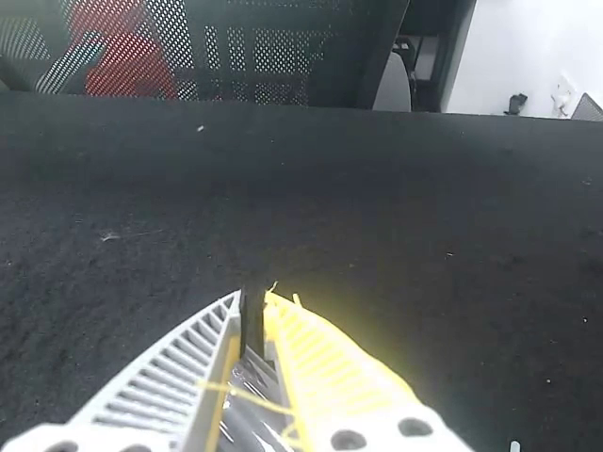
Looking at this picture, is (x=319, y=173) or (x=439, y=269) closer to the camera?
(x=439, y=269)

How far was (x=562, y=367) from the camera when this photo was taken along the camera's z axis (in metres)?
0.222

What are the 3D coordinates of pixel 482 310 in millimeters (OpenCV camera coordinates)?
(111, 52, 250)

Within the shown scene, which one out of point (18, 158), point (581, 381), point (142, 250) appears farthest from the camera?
point (18, 158)

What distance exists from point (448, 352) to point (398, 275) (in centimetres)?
5.8

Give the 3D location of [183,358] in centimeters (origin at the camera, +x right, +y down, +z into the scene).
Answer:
(-2.5, 3.2, 9.9)

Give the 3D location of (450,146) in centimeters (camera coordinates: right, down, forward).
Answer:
(14.2, -6.6, 38.3)

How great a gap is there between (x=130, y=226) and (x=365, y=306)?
17.7 cm

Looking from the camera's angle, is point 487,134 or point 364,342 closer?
point 364,342

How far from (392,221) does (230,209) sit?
12.0 centimetres

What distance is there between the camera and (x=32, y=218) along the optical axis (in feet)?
1.051

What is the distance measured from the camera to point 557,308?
25.0 cm

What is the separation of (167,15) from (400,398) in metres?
0.591

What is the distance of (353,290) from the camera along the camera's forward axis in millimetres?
263

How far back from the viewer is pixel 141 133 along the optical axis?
406mm

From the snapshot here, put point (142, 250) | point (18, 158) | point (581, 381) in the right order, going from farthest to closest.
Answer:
1. point (18, 158)
2. point (142, 250)
3. point (581, 381)

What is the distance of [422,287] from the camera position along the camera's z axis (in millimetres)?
263

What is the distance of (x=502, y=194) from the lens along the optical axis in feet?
1.097

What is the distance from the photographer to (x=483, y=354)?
22.8cm

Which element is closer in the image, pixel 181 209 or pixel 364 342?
pixel 364 342

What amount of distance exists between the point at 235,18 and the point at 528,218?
42.6 centimetres

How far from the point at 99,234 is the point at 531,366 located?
0.924ft

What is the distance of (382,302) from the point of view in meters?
0.255
